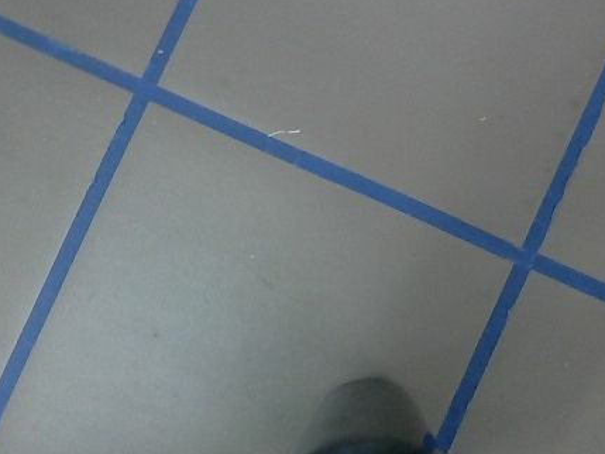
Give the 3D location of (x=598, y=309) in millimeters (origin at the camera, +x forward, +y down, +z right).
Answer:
(356, 47, 168)

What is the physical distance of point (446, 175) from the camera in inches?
14.65

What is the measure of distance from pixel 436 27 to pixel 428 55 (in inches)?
0.68

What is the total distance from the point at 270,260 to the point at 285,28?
0.136 meters

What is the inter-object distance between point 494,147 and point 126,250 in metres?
0.221

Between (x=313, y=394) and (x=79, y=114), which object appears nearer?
(x=313, y=394)

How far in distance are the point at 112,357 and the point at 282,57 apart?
0.201 metres

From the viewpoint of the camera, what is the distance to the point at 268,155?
384 millimetres

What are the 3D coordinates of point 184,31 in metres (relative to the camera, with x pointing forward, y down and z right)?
(0.397, -0.114, -0.069)

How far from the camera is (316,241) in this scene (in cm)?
37.7

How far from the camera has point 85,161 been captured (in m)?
0.396

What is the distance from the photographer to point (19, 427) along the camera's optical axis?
386mm

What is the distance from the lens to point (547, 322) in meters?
0.359

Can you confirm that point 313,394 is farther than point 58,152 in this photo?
No

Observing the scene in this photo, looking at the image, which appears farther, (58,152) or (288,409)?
(58,152)

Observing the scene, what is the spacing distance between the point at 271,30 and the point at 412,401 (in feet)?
0.752

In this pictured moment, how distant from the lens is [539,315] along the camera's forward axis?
35.9 cm

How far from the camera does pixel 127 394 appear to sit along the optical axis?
0.381 metres

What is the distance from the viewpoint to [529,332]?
359 millimetres

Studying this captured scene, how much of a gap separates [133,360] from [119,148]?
0.124 m

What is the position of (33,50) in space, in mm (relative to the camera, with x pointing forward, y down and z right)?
(405, -104, -159)
